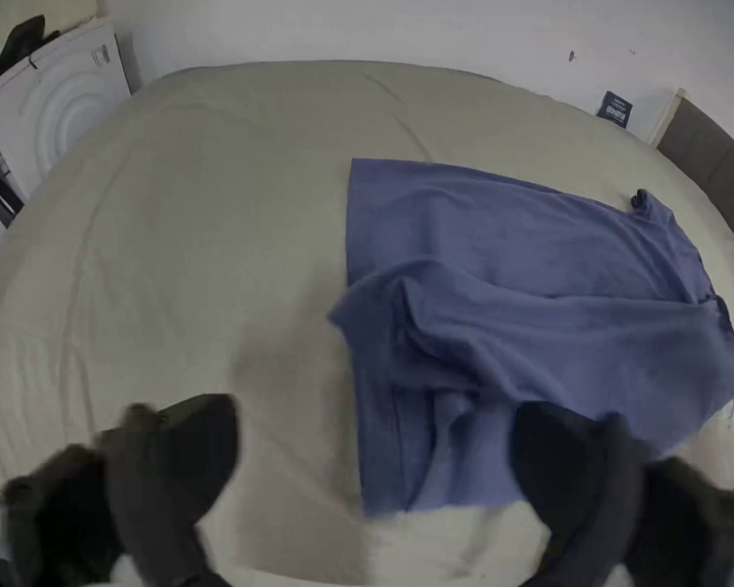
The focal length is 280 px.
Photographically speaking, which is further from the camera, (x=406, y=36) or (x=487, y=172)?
(x=406, y=36)

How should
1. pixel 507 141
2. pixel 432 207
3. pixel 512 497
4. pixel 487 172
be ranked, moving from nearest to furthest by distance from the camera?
pixel 512 497 < pixel 432 207 < pixel 487 172 < pixel 507 141

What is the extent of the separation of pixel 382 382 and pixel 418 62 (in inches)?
36.78

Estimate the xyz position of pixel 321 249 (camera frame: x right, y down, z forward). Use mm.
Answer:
(-37, -35, 219)

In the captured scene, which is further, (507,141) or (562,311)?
(507,141)

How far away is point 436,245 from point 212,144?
32.3cm

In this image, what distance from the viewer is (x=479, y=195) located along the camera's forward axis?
0.822ft

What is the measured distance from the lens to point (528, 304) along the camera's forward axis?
0.189 metres

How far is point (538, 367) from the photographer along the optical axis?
167 millimetres

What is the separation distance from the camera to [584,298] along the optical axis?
0.648 feet

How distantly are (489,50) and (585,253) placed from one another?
0.834 metres

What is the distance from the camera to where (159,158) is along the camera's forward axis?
292mm

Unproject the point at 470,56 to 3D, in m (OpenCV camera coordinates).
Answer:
(0.324, -0.749, 0.621)

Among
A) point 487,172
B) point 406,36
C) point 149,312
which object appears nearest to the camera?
point 149,312

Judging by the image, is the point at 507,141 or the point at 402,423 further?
the point at 507,141

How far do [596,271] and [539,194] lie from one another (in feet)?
0.351

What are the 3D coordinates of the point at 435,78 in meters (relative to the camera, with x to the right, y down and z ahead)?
(0.165, -0.529, 0.533)

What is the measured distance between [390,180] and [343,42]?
0.756m

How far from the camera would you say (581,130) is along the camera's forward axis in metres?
0.483

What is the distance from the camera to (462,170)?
274 millimetres

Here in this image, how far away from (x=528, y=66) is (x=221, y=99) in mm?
936

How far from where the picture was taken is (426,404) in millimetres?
155

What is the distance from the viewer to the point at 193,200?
0.245 metres
